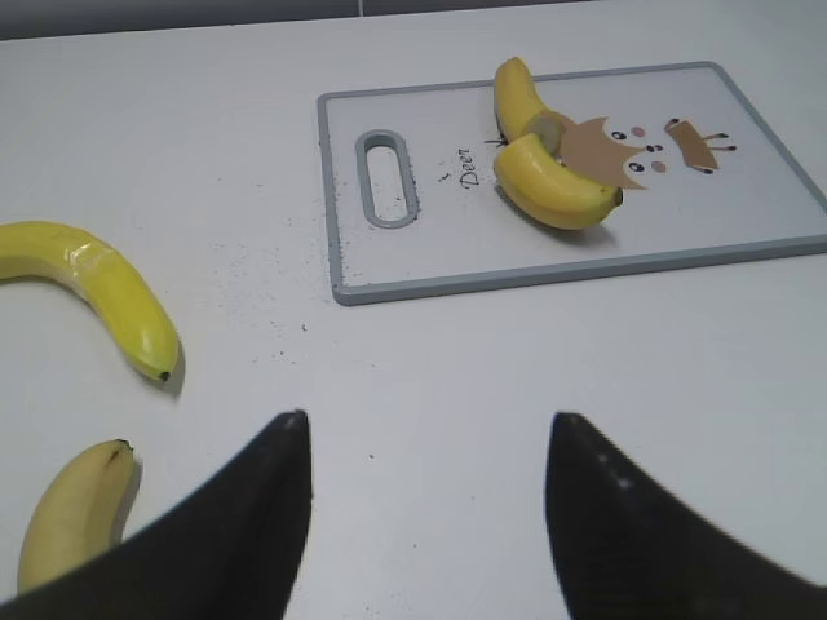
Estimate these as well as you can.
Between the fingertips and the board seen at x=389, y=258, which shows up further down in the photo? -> the fingertips
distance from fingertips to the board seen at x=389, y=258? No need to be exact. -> approximately 31 centimeters
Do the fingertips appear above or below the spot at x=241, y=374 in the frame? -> below
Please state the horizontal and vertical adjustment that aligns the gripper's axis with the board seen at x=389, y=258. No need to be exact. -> 2 centimeters left, 6 centimeters down
